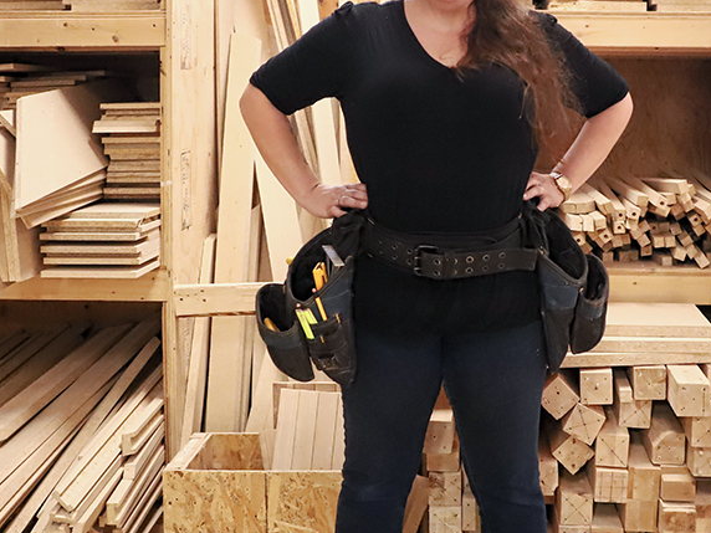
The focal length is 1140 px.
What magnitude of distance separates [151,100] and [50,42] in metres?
0.89

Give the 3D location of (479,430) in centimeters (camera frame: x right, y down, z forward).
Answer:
(29, 39, 269)

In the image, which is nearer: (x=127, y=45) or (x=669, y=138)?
(x=127, y=45)

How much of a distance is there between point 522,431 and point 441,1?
101 centimetres

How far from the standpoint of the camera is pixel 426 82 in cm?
252

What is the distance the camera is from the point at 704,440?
3.19 m

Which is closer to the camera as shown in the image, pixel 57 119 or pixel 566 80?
pixel 566 80

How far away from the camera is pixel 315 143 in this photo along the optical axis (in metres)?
4.12

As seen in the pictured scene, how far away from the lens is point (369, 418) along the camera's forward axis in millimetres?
2679

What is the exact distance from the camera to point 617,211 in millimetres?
3522

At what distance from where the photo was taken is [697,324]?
3279mm

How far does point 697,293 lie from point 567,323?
1069mm

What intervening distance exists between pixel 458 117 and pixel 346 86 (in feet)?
0.92

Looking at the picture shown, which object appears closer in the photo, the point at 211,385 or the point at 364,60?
the point at 364,60

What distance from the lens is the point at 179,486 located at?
3.34 metres

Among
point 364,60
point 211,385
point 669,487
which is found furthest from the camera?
point 211,385

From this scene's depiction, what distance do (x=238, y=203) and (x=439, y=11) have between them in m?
1.60

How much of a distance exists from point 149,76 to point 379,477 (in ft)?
7.63

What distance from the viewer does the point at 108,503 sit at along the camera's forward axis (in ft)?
10.9

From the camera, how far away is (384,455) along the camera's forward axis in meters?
2.70

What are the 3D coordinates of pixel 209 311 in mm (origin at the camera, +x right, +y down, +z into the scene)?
(-478, 146, 3716)

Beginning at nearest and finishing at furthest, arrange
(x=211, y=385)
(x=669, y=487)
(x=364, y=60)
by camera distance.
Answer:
(x=364, y=60)
(x=669, y=487)
(x=211, y=385)

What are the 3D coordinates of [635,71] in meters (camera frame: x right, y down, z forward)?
(1.03, -0.72, 4.27)
